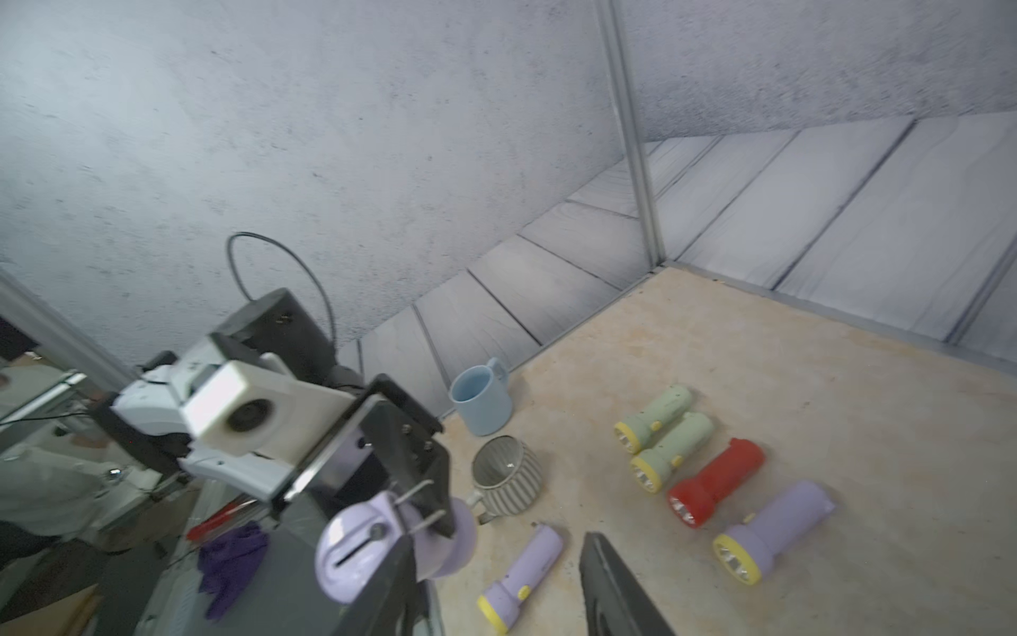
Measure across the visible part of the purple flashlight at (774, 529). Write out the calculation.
Real size ≈ 12.1 cm
Endpoints: (726, 568), (823, 491)
Apparent size = √((823 - 726)² + (568 - 491)²) = 124 px
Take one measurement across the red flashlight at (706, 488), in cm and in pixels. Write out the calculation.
Real size ≈ 12.3 cm
Endpoints: (676, 514), (758, 446)
Apparent size = √((758 - 676)² + (514 - 446)²) = 107 px
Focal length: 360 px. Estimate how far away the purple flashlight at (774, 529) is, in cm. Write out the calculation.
Depth = focal length · real size / apparent size = 360 · 12.1 / 124 = 35.1 cm
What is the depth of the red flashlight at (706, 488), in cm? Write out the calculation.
Depth = focal length · real size / apparent size = 360 · 12.3 / 107 = 41.4 cm
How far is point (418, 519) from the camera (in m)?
0.160
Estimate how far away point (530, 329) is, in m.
0.825
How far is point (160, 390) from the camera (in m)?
0.412
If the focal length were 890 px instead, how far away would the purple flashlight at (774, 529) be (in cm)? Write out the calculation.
Depth = focal length · real size / apparent size = 890 · 12.1 / 124 = 86.8 cm
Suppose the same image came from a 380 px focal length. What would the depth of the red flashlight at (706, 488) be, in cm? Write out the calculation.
Depth = focal length · real size / apparent size = 380 · 12.3 / 107 = 43.7 cm
